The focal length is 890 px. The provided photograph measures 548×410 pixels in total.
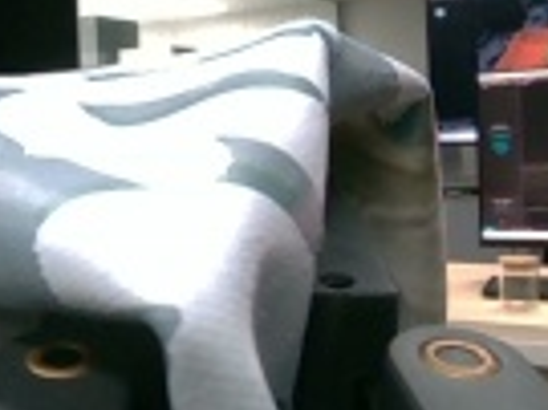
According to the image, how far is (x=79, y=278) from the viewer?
68 mm

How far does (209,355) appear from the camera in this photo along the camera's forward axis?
65mm

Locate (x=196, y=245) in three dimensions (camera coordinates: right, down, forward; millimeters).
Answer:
(-6, 3, 67)

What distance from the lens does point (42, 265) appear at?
69 mm

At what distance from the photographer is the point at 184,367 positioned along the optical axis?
65 millimetres

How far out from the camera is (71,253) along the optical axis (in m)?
0.07

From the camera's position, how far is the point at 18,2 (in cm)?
145.5

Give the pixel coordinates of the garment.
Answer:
(79, 200)

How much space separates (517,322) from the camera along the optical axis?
155.4cm

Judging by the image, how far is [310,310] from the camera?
0.08m

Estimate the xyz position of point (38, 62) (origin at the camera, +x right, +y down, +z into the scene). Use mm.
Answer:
(-404, -244, 1467)

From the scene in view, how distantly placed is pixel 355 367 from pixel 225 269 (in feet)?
0.06
